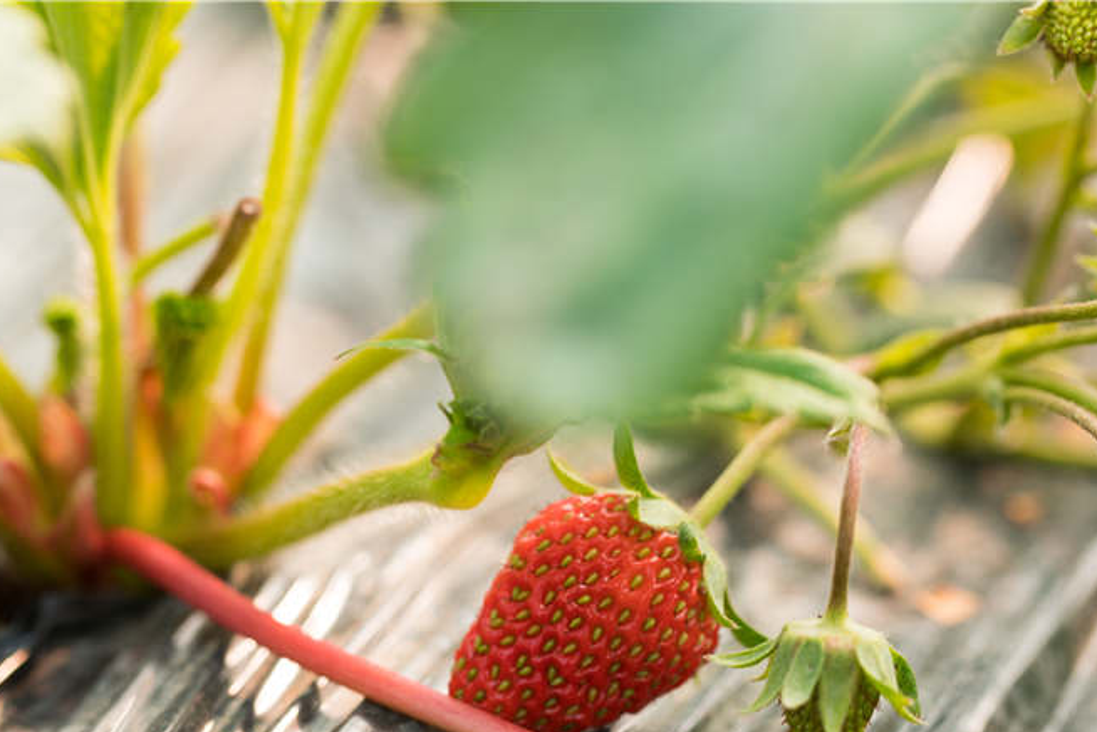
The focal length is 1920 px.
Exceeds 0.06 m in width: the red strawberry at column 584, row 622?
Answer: no
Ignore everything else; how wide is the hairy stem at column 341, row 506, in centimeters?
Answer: 0.5 cm
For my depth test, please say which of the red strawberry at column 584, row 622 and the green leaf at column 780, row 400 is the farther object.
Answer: the red strawberry
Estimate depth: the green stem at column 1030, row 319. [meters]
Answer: 0.236 m
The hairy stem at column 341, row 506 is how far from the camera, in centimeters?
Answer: 25.8 cm
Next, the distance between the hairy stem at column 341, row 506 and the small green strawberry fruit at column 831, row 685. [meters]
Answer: 0.074 m
